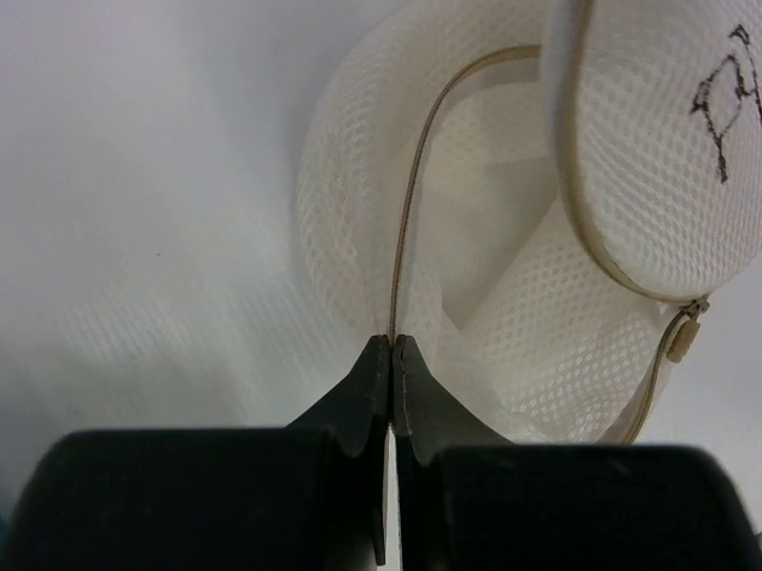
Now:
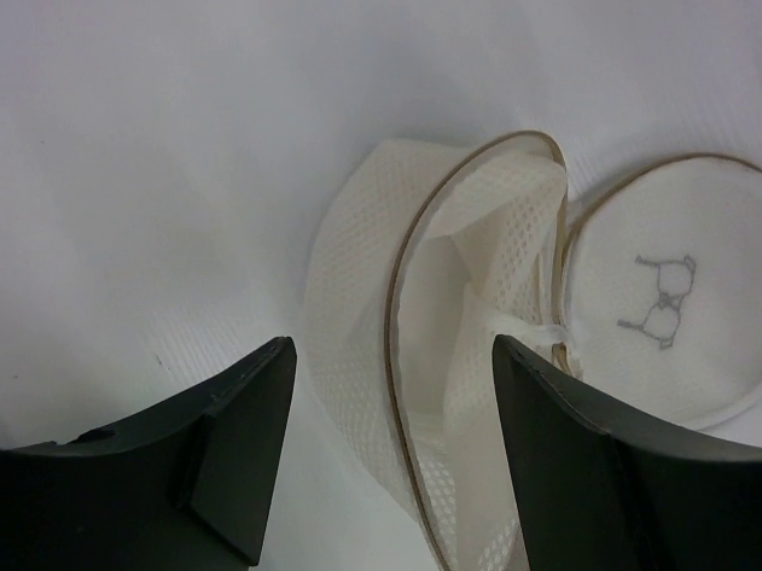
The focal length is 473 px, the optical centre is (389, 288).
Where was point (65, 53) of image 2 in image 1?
out of view
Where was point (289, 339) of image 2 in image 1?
on the gripper
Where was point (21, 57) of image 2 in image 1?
out of view
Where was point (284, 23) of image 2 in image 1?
out of view
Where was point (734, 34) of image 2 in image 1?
out of view
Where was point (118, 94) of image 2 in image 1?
out of view
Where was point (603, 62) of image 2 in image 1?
out of view
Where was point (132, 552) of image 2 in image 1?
on the gripper
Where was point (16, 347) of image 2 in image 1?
out of view
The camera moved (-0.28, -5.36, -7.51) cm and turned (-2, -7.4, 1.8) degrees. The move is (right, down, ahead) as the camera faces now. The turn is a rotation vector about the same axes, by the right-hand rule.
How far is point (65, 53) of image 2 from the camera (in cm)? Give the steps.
Same point in image 1: out of view, so can't triangulate
Depth by eye ≈ 24.6 cm
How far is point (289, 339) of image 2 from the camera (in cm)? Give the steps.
Same point in image 1: it moves with the camera, so can't triangulate
Depth by eye ≈ 14.5 cm
